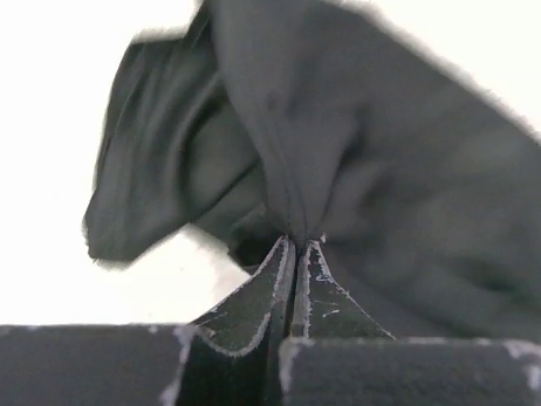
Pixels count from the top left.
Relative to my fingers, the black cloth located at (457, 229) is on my right.
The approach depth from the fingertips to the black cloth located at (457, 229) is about 5 cm.
